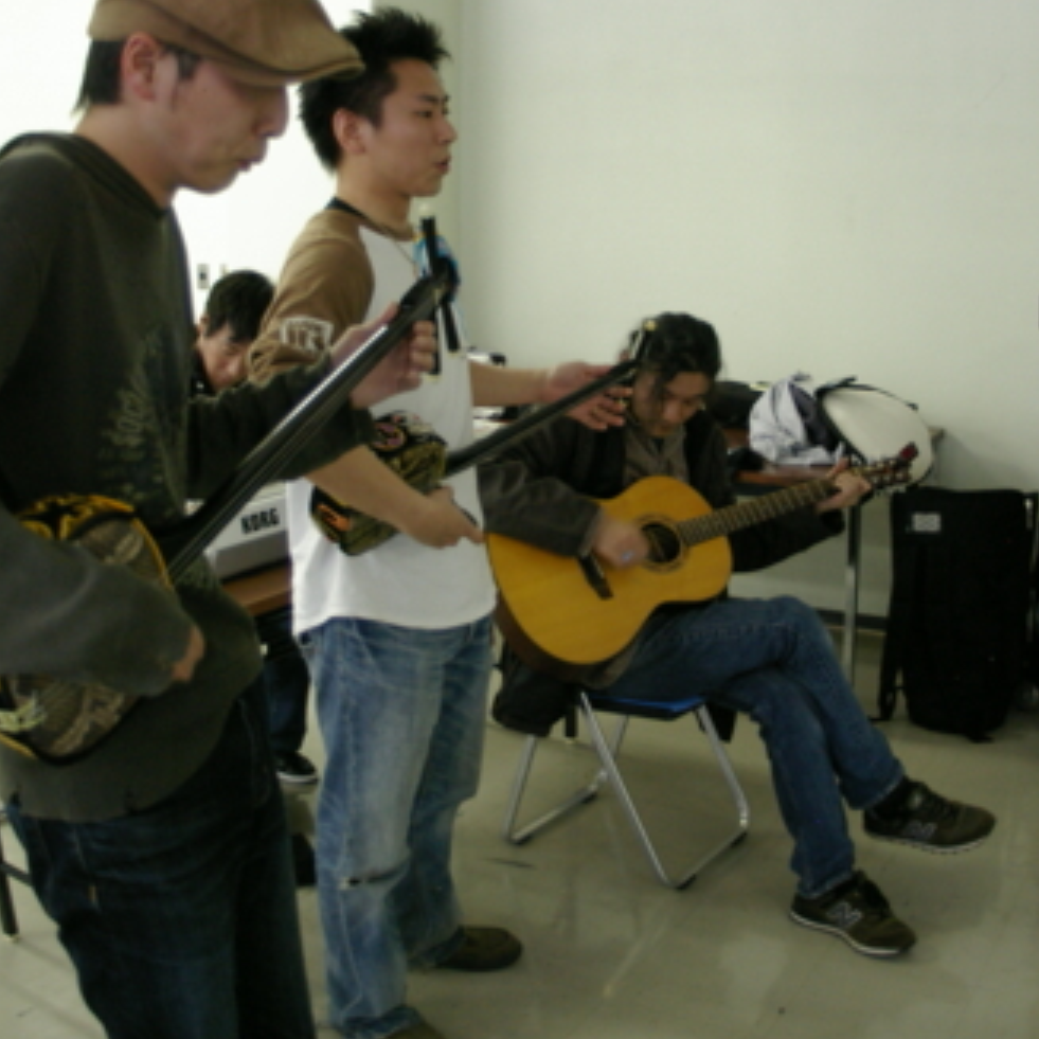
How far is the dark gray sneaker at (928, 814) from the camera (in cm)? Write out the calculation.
Edge pixels: (876, 803), (991, 832)
True span across the line of sight: about 24.0 cm
Span in the image = sqrt((991 - 876)^2 + (832 - 803)^2) = 119 px
Focal length: about 1320 px
Depth = focal length * true span / span in the image = 1320 * 24.0 / 119 = 266.2 cm
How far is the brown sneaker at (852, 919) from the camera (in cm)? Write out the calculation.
Edge pixels: (795, 894), (910, 950)
True span across the line of sight: about 25.2 cm
Span in the image = sqrt((910 - 795)^2 + (950 - 894)^2) = 128 px
Depth = focal length * true span / span in the image = 1320 * 25.2 / 128 = 259.9 cm
